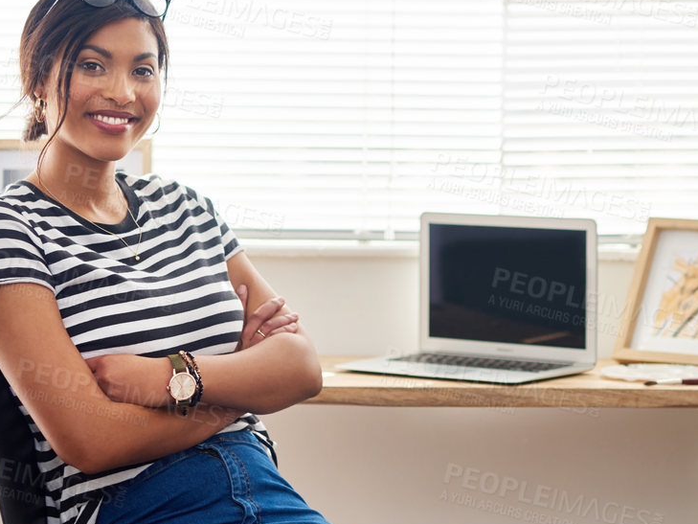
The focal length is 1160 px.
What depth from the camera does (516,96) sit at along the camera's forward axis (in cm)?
222

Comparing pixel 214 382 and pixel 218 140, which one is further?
pixel 218 140

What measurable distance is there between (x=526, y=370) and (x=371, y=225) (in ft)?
1.55

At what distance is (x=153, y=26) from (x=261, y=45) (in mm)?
676

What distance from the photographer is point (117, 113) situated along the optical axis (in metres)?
1.56

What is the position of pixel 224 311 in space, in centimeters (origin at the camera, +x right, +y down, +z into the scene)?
(-16, 7, 159)

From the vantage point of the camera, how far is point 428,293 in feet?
6.97

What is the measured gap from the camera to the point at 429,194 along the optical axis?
2259 millimetres

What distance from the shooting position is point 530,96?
222 centimetres

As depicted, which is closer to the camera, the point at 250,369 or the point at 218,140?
the point at 250,369

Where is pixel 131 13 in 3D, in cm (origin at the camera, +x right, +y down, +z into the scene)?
(-29, -33, 159)

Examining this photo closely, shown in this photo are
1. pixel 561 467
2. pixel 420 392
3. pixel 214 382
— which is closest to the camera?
pixel 214 382

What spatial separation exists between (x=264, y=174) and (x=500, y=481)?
2.47 ft

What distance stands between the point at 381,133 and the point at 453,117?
14cm

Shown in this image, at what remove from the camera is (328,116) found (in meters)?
2.28

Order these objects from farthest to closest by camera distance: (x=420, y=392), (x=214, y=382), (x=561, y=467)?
1. (x=561, y=467)
2. (x=420, y=392)
3. (x=214, y=382)

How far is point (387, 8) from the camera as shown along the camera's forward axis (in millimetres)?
2241

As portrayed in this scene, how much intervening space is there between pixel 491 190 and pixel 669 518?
719mm

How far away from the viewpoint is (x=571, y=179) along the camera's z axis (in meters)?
2.22

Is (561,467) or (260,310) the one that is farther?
(561,467)

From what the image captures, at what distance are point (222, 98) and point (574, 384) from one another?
3.02 feet

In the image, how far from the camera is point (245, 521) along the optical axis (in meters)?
1.46

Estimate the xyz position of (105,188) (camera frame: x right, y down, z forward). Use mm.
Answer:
(-325, -101, 1631)
